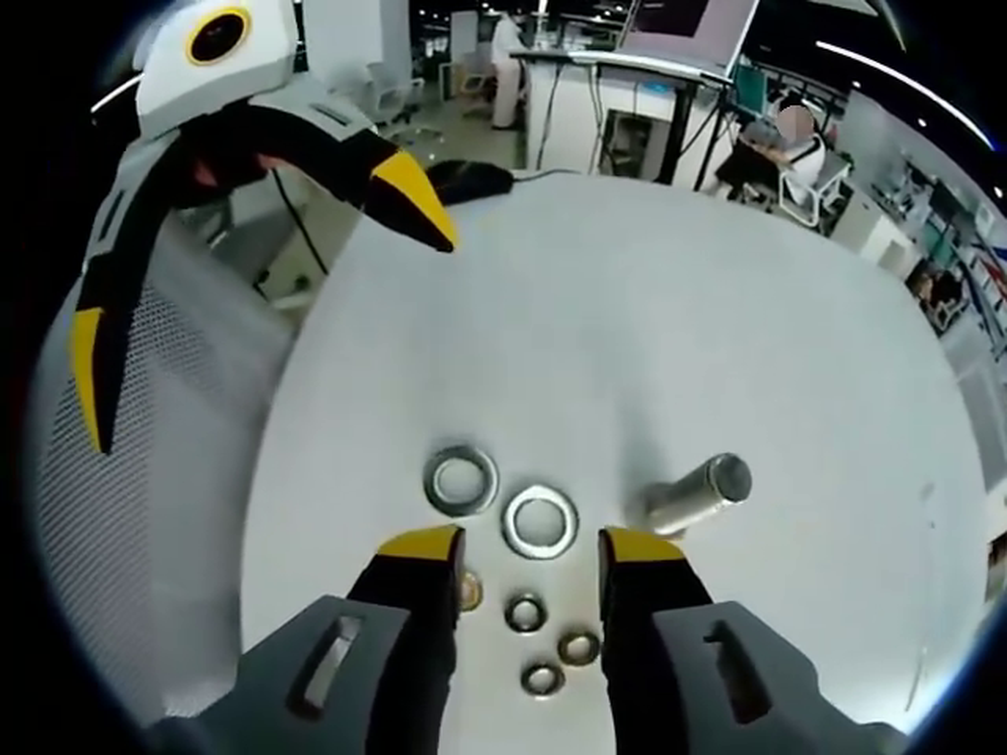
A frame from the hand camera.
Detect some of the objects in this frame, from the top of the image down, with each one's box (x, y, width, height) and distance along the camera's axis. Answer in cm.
1. black computer mouse: [426, 159, 89, 47]; 27.9 cm
2. large silver metal washer: [423, 445, 76, 72]; 15.8 cm
3. silver metal cylinder: [642, 453, 110, 85]; 8.7 cm
4. large silver metal washer: [502, 484, 77, 76]; 14.8 cm
5. small metal nut: [459, 569, 24, 43]; 12.4 cm
6. small metal nut: [504, 591, 44, 43]; 12.0 cm
7. small metal nut: [557, 629, 44, 38]; 10.9 cm

